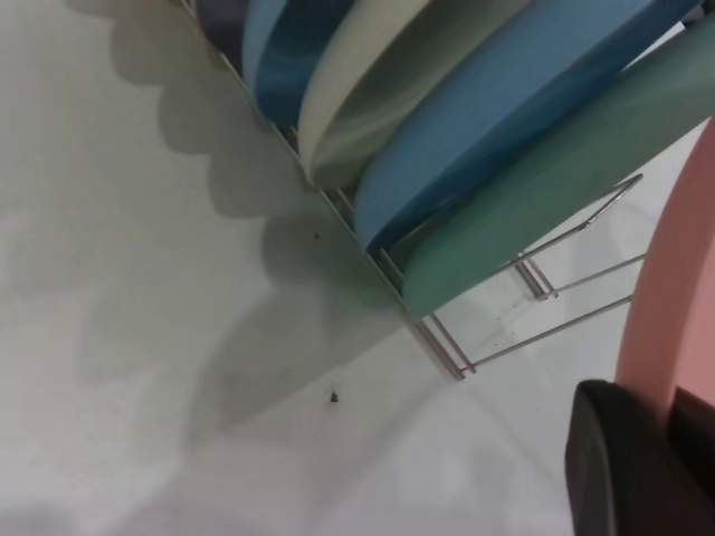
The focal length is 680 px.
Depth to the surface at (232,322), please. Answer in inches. approximately 13.1 inches
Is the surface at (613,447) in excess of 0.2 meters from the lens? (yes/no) no
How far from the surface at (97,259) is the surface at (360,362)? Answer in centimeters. approximately 13.7 centimeters
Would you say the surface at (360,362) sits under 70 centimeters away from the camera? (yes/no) yes
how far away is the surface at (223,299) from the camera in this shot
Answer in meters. approximately 0.334 meters
